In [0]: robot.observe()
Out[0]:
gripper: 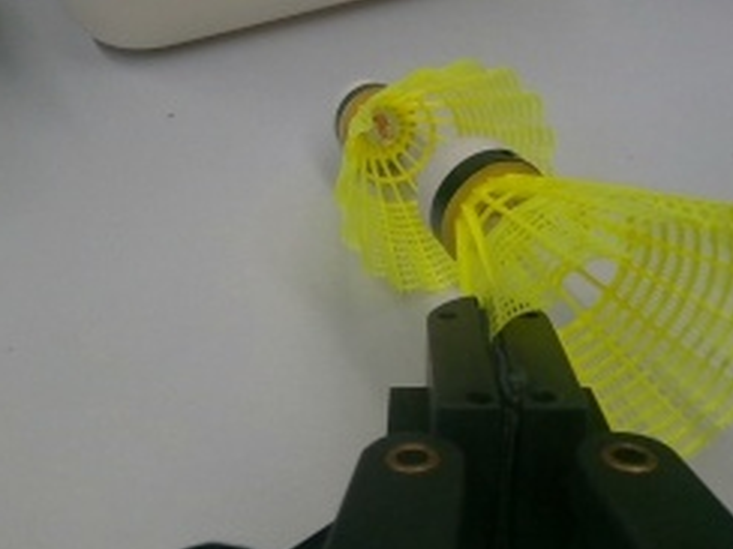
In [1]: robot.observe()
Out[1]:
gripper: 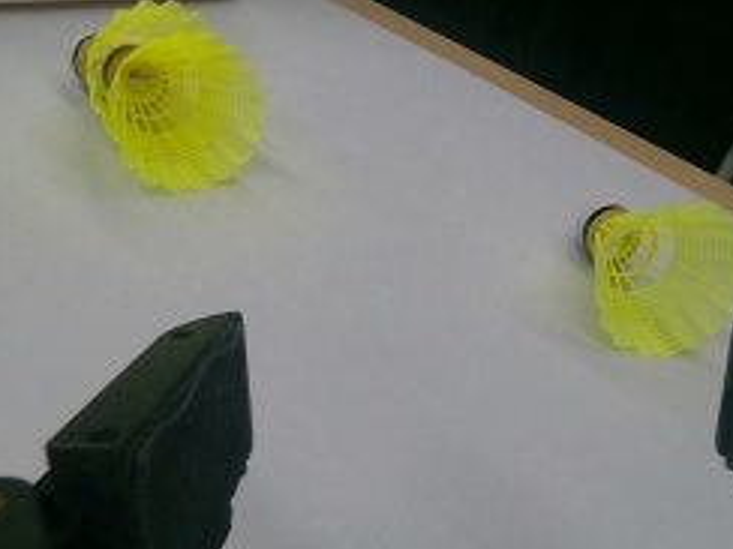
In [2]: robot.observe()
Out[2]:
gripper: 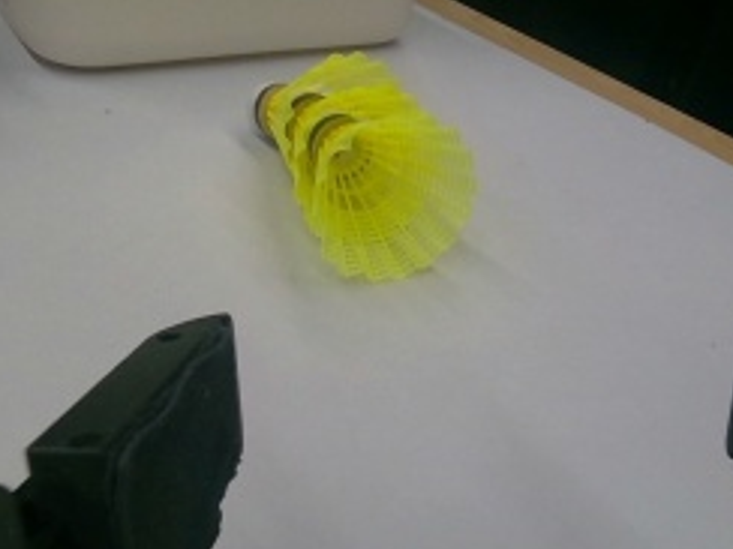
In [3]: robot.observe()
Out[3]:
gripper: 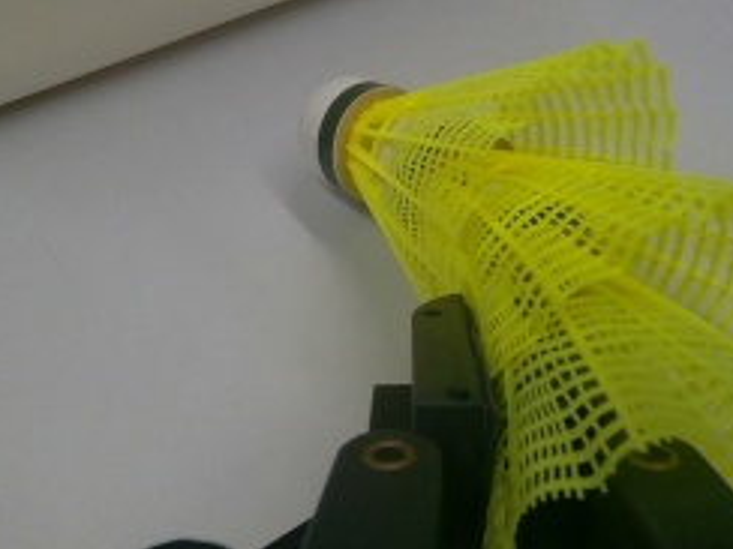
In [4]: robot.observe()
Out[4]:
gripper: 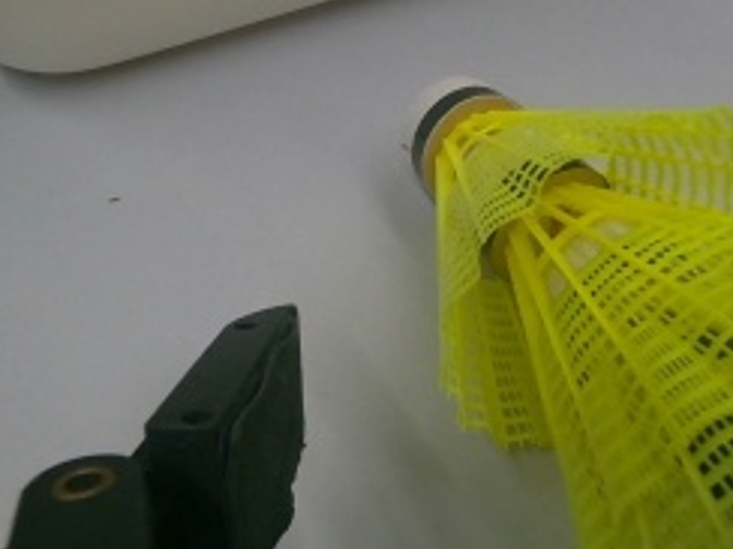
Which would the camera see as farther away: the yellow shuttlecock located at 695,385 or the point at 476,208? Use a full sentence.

In terms of distance to the camera, between the yellow shuttlecock located at 695,385 and the point at 476,208 the larger belongs to the point at 476,208.

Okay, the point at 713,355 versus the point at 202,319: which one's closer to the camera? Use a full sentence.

Of the two, the point at 713,355 and the point at 202,319, the one nearest the camera is the point at 713,355.

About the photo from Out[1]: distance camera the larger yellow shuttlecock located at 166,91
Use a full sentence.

The estimated depth of the larger yellow shuttlecock located at 166,91 from the camera is 30.5 centimeters.

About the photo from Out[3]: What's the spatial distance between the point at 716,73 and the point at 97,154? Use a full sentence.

The segment joining the point at 716,73 and the point at 97,154 has a length of 17.7 centimeters.

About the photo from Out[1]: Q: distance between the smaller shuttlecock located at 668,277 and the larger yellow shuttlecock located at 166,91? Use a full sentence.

The actual distance between the smaller shuttlecock located at 668,277 and the larger yellow shuttlecock located at 166,91 is close to 23.6 centimeters.

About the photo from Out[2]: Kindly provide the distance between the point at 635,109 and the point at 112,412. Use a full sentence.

The real-world distance between the point at 635,109 and the point at 112,412 is approximately 48.0 centimeters.

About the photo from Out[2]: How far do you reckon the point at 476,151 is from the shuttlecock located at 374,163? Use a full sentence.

The distance from the point at 476,151 to the shuttlecock located at 374,163 is 11.1 centimeters.

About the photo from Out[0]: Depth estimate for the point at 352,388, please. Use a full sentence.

Seen from the camera, the point at 352,388 lies at a depth of 17.2 centimeters.

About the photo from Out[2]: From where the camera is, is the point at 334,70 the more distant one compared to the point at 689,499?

yes

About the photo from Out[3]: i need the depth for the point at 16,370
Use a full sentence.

Along the camera's viewing axis, the point at 16,370 is 14.2 centimeters out.

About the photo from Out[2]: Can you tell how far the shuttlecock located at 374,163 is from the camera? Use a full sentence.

Seen from the camera, the shuttlecock located at 374,163 lies at a depth of 25.7 centimeters.

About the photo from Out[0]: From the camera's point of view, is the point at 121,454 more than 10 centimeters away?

yes

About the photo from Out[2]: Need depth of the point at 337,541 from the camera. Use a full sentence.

Relative to the camera, the point at 337,541 sits at a depth of 16.6 centimeters.

